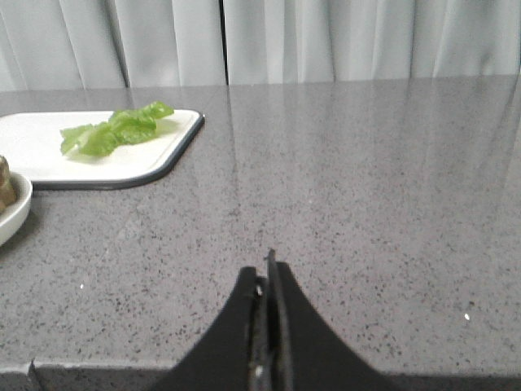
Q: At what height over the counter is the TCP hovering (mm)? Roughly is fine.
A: roughly 84 millimetres
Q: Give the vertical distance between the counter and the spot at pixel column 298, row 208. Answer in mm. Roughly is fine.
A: roughly 0 millimetres
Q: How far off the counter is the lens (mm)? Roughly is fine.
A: roughly 164 millimetres
